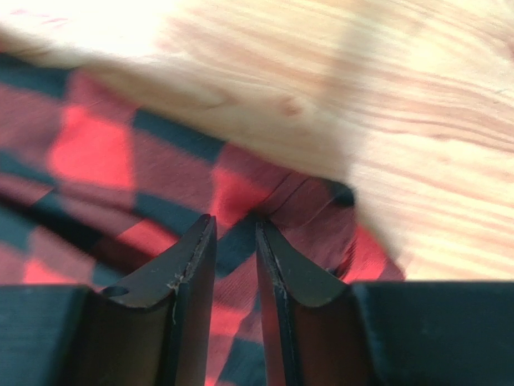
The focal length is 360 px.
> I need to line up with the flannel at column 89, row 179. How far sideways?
7.0 cm to the left, approximately.
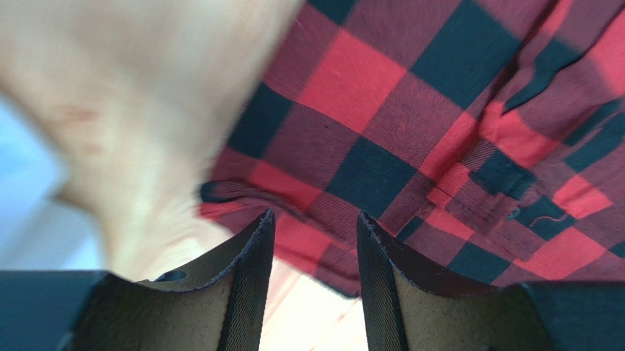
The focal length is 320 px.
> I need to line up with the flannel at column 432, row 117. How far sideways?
6.1 cm to the right, approximately.
